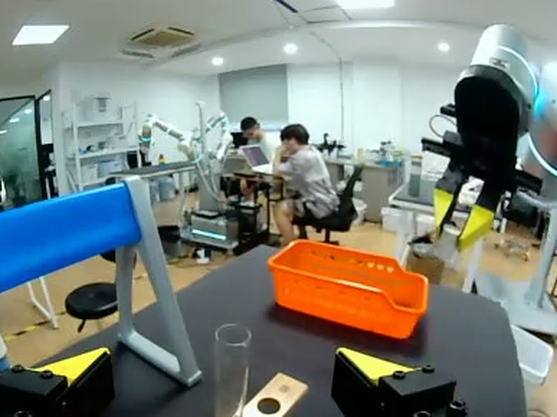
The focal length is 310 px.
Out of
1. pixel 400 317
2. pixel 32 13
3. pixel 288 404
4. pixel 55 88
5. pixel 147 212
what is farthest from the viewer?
pixel 55 88

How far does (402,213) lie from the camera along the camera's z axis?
70.10 inches

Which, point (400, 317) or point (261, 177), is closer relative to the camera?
point (400, 317)

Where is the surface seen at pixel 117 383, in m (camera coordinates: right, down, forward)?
(-0.214, 0.241, 0.327)

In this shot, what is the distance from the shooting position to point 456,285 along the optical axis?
2.246 meters

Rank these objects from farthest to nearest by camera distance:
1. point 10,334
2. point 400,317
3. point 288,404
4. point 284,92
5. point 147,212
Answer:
1. point 284,92
2. point 10,334
3. point 400,317
4. point 147,212
5. point 288,404

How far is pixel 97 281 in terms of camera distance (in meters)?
2.125

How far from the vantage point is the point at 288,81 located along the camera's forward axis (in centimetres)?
555.9

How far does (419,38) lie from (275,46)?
7.246 ft

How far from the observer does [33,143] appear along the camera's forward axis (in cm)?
423.9

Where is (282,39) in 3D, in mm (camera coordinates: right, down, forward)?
(167, -2469, 3993)

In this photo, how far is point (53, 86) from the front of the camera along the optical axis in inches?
140.95

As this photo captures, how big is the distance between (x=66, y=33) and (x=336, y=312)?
4029 mm

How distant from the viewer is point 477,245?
1520 mm

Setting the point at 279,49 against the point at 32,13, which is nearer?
the point at 32,13

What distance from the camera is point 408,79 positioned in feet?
14.883

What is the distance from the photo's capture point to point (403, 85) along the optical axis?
15.064 ft

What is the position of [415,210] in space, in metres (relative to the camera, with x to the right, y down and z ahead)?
(0.791, -0.005, 1.640)

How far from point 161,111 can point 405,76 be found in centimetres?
438.5

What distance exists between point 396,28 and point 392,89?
1.477 m

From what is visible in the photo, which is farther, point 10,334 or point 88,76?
point 88,76

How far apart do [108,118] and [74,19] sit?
2.111m

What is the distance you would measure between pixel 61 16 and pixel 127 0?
2.422ft
